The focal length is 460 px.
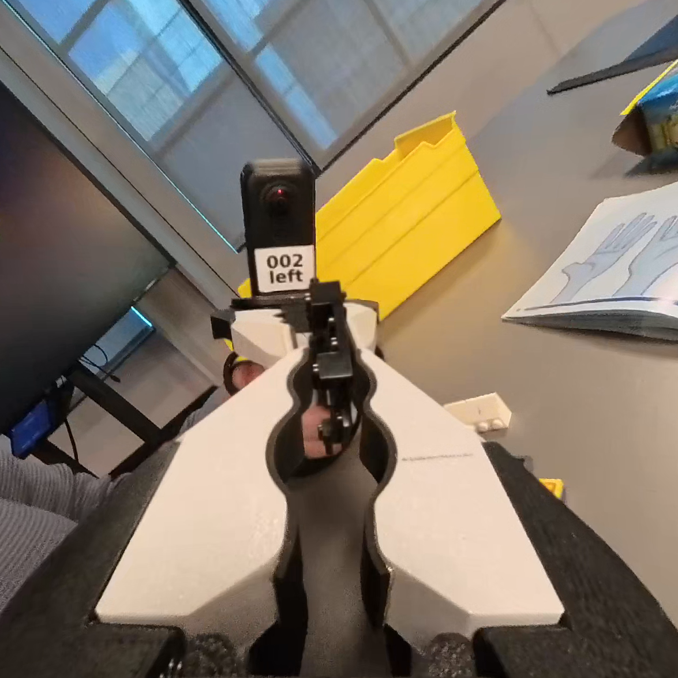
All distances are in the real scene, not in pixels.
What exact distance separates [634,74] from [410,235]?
29.1cm

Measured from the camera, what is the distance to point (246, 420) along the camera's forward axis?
0.100 meters

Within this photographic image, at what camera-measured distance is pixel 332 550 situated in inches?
9.72

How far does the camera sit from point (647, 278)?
22.0 cm

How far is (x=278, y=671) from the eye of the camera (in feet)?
0.651

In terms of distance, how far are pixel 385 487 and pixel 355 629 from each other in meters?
0.154

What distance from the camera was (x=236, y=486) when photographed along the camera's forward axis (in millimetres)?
82

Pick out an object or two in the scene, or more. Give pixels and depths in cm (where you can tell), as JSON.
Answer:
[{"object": "white brick", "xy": [479, 413], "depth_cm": 24.1}, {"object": "small yellow brick", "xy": [552, 486]}]

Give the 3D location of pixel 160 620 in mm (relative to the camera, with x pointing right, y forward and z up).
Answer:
(-24, 59, -39)

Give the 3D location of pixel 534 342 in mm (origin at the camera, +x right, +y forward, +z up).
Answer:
(113, 271, -4)

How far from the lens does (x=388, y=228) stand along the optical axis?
1.439 feet

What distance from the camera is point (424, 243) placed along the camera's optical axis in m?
0.451

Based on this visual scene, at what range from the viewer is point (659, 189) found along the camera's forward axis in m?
0.286
